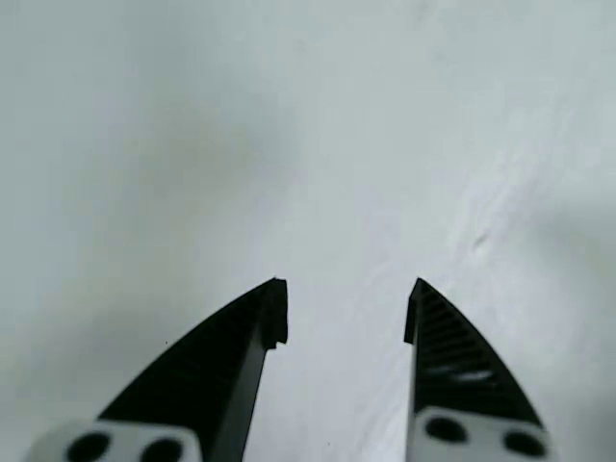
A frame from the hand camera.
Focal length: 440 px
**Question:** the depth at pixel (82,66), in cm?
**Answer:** about 27 cm

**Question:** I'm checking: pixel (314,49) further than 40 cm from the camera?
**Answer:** nope

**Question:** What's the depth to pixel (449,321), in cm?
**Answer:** about 11 cm

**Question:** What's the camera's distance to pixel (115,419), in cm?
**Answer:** about 8 cm

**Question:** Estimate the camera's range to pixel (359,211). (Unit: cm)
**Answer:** about 25 cm

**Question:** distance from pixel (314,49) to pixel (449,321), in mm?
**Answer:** about 205 mm

